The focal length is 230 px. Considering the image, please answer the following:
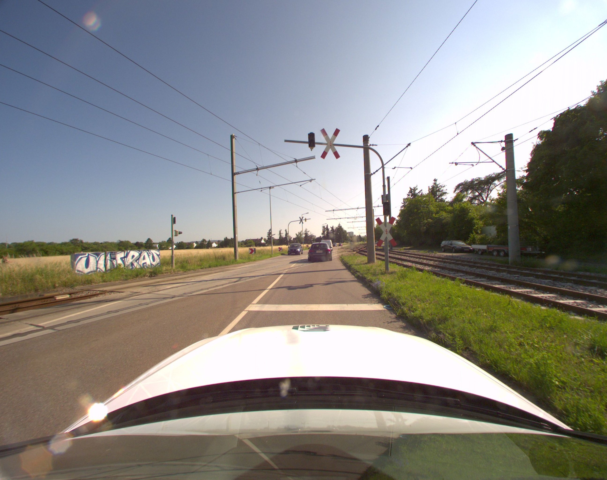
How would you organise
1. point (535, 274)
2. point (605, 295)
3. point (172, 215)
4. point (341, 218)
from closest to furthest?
point (605, 295) → point (535, 274) → point (172, 215) → point (341, 218)

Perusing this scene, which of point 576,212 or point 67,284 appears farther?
point 576,212

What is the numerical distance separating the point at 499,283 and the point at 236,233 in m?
16.9

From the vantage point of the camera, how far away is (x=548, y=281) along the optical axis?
293 inches

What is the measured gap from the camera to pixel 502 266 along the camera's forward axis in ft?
40.3

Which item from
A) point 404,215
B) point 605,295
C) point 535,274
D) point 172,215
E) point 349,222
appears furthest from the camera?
point 349,222

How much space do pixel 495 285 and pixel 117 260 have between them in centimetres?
1695

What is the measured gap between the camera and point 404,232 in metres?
46.1

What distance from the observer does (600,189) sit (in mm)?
14789

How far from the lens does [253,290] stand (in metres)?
7.08

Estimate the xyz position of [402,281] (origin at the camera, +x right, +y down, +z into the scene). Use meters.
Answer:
(2.88, 1.27, 6.91)

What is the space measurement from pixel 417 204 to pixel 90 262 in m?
44.4

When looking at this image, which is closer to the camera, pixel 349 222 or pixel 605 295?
pixel 605 295

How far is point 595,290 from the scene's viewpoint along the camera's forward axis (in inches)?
239

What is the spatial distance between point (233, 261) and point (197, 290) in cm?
1123

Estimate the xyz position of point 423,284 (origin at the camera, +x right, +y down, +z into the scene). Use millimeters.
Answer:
(3180, 1229, 6223)

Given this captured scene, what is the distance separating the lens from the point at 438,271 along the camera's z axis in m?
10.8

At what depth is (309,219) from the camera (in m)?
38.5

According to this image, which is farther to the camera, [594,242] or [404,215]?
[404,215]

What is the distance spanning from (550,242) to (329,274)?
58.4ft

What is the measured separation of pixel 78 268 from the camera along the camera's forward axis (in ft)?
30.7

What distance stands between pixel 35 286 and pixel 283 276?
875 cm

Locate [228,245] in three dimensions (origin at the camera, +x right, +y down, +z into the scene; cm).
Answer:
(-746, 67, 2139)
